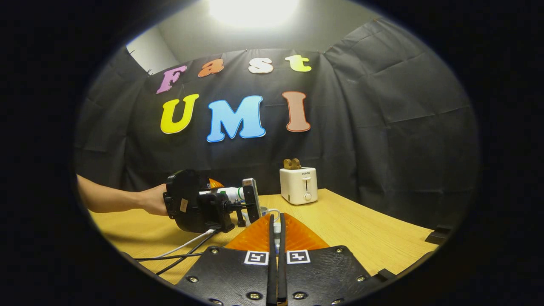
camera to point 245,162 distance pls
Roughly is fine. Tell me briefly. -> Looks like 762 mm.
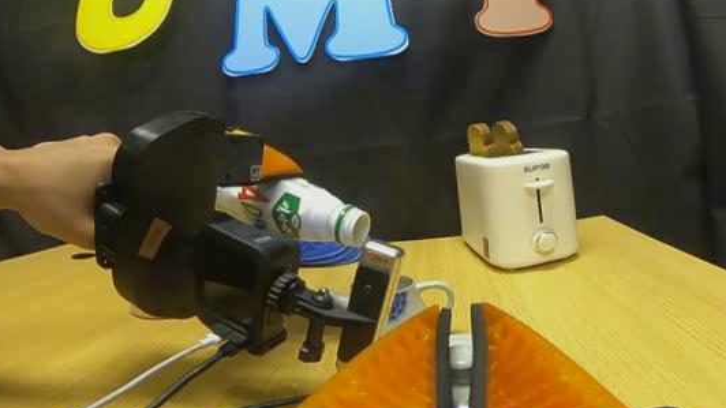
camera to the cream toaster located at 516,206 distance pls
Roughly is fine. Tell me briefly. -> Looks like 505 mm.
